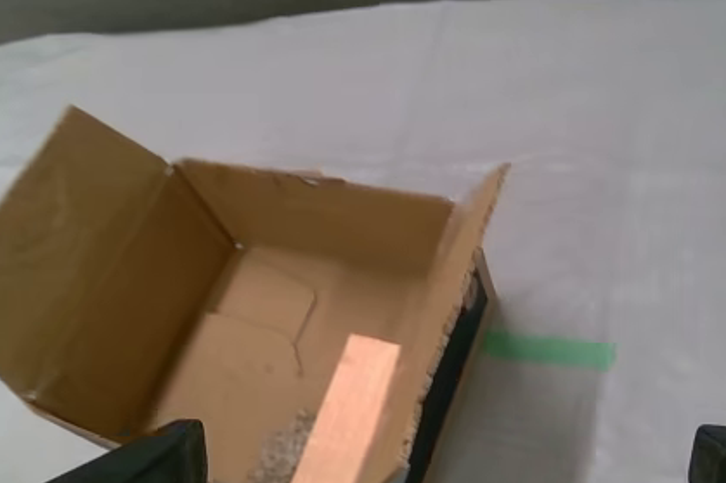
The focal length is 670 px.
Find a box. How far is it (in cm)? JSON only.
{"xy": [300, 312], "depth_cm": 51.8}
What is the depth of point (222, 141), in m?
0.648
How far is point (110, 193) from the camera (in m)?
0.451
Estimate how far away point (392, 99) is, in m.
0.613
